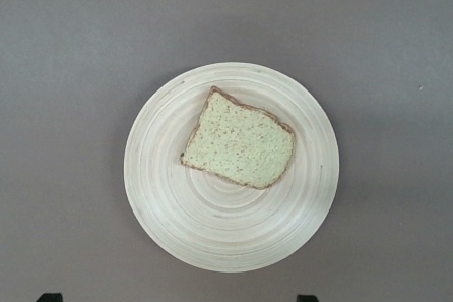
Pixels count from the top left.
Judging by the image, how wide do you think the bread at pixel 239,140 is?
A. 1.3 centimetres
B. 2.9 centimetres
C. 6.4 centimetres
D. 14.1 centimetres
D
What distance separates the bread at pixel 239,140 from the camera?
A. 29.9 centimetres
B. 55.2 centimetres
B
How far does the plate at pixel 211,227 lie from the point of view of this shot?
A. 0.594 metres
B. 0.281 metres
A
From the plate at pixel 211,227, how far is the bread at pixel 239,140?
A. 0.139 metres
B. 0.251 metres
A
